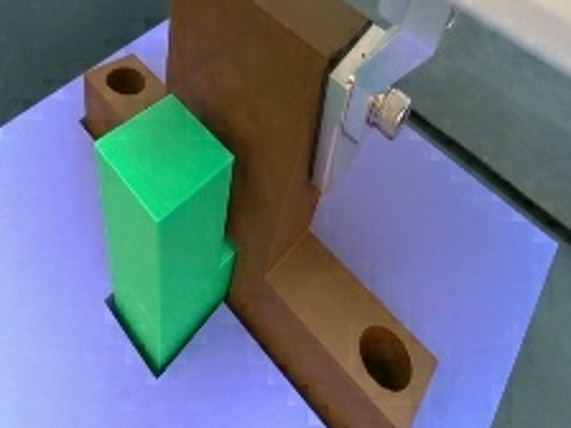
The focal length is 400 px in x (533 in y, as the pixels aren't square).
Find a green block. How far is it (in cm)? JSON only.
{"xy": [164, 179], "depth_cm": 11.1}
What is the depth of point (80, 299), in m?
0.159
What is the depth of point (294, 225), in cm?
14.6
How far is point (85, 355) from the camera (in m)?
0.148
